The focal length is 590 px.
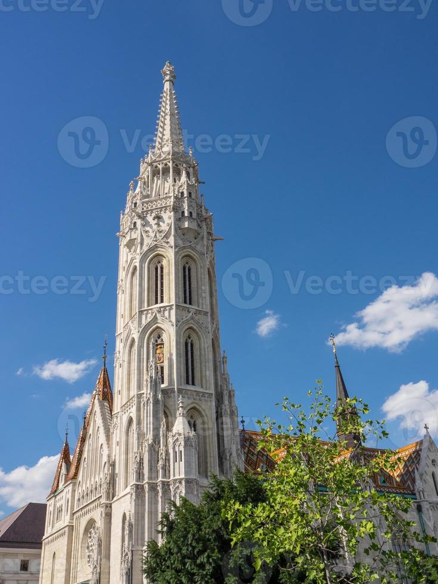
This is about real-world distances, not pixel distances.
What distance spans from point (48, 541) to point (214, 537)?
28754 millimetres

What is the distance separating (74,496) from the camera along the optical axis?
48125mm

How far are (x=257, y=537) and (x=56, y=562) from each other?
1386 inches

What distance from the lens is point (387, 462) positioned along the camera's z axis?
18844 mm

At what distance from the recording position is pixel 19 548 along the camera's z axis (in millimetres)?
59188

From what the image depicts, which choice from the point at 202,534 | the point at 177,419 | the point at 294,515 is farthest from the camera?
the point at 177,419

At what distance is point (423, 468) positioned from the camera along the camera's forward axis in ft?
169

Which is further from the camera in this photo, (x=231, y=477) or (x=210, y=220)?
(x=210, y=220)

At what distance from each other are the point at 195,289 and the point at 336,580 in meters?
30.0

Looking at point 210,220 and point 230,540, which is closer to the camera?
point 230,540

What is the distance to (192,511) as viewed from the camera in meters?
29.4

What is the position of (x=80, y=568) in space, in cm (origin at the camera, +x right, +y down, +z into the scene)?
(-1038, 2069, 4384)

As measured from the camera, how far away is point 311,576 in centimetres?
1708

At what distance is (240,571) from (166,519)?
520 centimetres

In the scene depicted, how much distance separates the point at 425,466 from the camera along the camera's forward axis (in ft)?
169

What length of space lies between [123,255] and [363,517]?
36.2m

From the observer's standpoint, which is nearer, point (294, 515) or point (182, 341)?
point (294, 515)

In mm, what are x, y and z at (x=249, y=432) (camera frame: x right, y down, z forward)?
(2829, 12814, 53562)

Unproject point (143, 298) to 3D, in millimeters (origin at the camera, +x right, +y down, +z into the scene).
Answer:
(-5882, 486, 45594)

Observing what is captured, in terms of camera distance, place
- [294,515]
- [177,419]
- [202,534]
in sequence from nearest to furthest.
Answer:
[294,515], [202,534], [177,419]

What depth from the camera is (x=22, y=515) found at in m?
64.4

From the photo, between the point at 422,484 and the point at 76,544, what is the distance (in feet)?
94.7

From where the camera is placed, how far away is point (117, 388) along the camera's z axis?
44.7 metres
